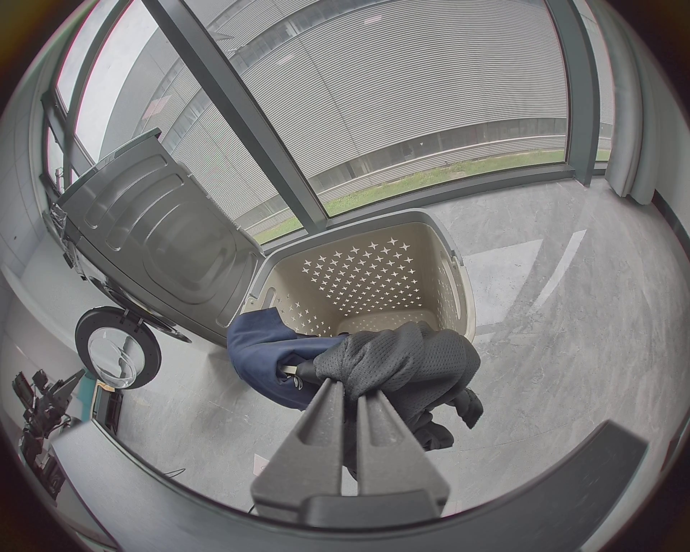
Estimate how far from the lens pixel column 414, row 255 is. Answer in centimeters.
Roughly 37.8 centimeters
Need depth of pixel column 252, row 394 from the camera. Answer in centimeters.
Roughly 61.9 centimeters
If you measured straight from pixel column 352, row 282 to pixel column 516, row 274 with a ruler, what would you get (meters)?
Roughly 0.539 meters
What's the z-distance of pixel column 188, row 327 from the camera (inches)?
Roughly 16.0 inches
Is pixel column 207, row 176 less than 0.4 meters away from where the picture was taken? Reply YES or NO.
NO
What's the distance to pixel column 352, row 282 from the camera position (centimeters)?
Roughly 48.4 centimeters
